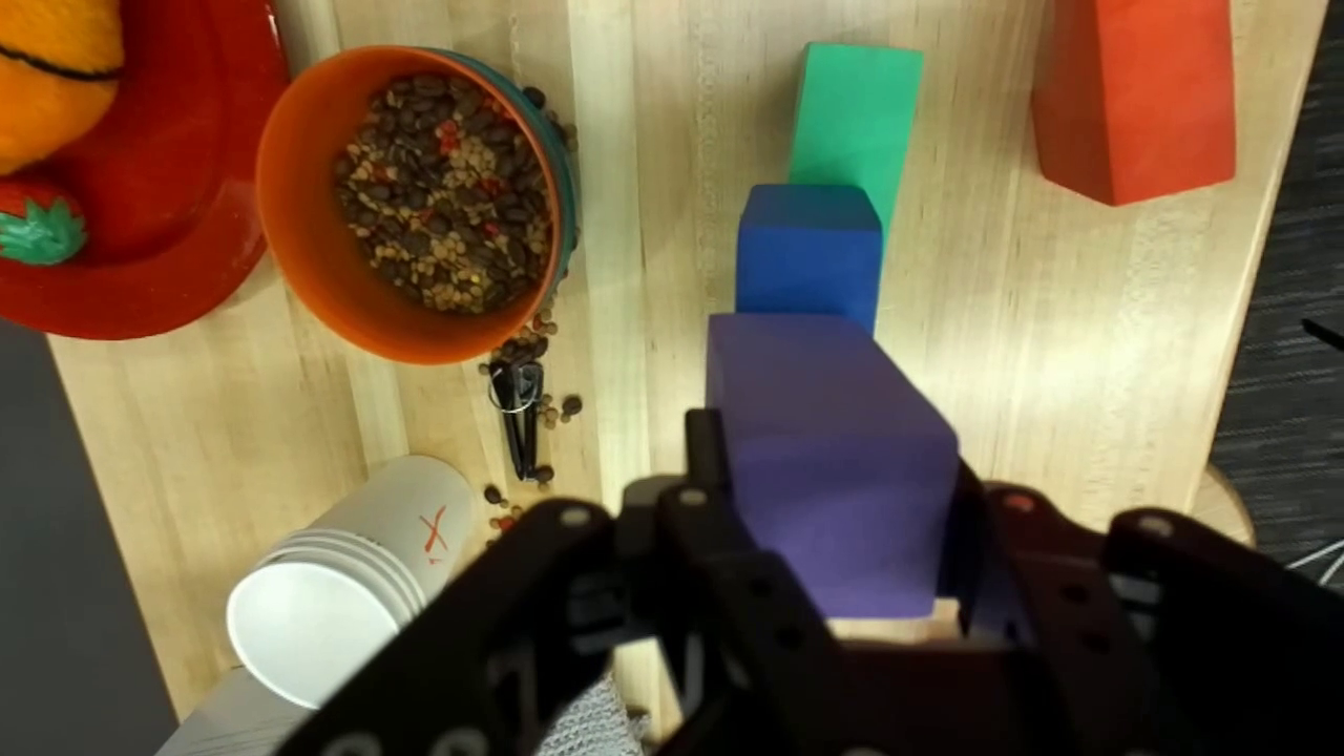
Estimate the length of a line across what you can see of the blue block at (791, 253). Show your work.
True size ≈ 3.6 cm
Endpoints: (737, 249), (880, 262)
Apparent size = √((880 − 737)² + (262 − 249)²) = 144 px
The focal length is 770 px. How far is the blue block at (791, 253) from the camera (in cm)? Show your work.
Distance from the camera = focal length × true size / apparent size = 770 × 3.6 / 144 = 19.2 cm
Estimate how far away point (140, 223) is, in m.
0.385
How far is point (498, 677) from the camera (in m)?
0.088
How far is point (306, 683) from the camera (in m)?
0.338
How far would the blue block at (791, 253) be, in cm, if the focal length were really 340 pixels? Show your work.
Distance from the camera = focal length × true size / apparent size = 340 × 3.6 / 144 = 8.5 cm
